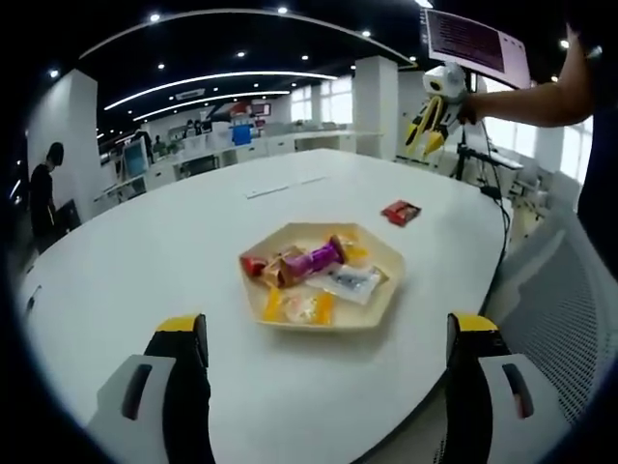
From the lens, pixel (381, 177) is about 71.2 cm away.
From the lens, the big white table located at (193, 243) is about 35.8 cm away.
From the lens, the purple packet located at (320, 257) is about 25.5 cm away.
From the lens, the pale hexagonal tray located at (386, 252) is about 28.0 cm away.
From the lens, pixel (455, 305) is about 21.2 cm away.
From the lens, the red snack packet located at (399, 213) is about 41.4 cm away.
